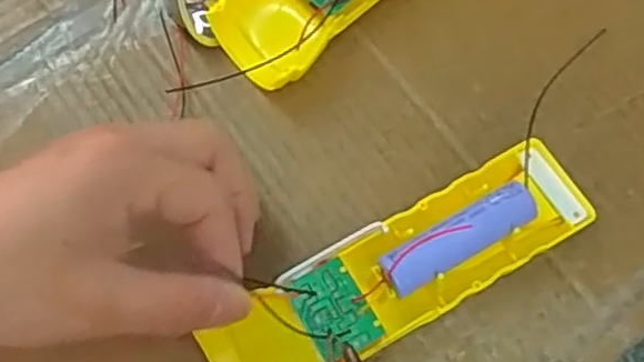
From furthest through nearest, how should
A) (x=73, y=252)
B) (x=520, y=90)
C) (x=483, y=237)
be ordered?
(x=520, y=90)
(x=483, y=237)
(x=73, y=252)

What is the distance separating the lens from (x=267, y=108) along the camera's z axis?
13.01 inches

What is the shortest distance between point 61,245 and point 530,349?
0.602ft

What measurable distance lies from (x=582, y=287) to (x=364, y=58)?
0.135 m

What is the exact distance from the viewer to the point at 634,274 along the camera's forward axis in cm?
29.8

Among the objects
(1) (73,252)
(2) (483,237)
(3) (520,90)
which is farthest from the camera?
(3) (520,90)

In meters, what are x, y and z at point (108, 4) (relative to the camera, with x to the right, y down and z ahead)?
(-0.103, -0.085, 0.342)

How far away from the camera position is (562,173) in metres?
0.298

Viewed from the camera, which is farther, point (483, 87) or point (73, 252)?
point (483, 87)

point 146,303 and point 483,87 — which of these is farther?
point 483,87

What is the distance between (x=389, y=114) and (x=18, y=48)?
0.176 metres

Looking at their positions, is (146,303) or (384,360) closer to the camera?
(146,303)

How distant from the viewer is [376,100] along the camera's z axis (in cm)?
32.9

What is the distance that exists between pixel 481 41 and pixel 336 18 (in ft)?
0.226

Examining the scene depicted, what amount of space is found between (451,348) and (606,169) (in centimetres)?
10.1

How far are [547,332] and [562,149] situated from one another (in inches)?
3.05

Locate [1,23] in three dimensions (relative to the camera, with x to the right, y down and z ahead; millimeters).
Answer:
(-151, -74, 335)

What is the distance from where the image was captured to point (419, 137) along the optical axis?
1.058 ft

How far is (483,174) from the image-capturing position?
0.976 ft

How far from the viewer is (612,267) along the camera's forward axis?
300 millimetres

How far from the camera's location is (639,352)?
0.961 ft

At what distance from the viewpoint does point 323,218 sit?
315 millimetres

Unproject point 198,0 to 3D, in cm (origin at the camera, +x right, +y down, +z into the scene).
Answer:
(-5.8, -8.4, 33.4)
